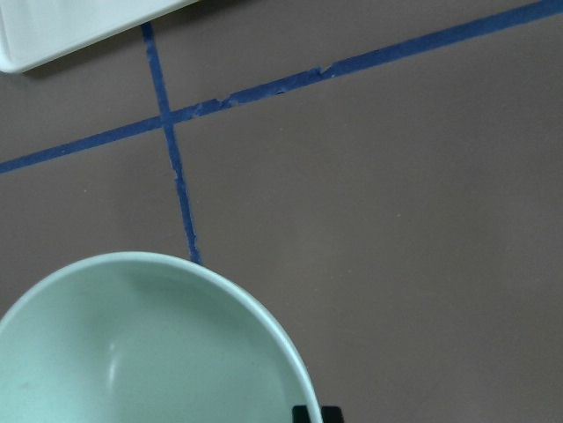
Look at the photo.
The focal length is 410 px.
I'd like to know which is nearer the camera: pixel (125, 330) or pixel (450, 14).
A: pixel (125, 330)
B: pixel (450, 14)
A
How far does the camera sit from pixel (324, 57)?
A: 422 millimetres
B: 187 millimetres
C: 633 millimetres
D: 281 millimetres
D
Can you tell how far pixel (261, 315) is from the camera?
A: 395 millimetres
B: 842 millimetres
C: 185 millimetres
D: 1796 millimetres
C
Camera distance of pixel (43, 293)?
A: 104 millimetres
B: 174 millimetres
B
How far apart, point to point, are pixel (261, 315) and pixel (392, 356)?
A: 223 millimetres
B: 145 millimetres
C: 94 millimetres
B
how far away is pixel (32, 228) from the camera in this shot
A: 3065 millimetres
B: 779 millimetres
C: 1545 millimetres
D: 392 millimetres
D
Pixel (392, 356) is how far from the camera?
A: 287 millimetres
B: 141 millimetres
A
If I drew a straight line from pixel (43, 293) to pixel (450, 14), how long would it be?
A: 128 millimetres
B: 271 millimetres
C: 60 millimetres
B
